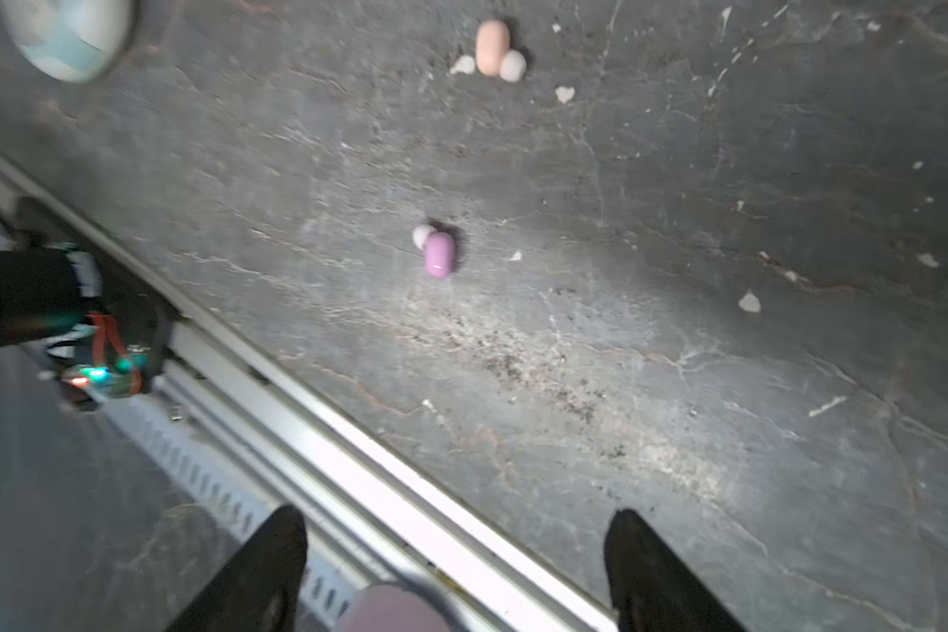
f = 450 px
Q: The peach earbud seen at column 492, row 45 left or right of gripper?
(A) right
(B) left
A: A
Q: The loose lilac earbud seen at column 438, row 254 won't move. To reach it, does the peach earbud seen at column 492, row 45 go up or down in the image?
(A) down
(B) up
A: A
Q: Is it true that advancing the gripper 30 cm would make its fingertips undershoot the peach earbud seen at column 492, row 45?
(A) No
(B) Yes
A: A
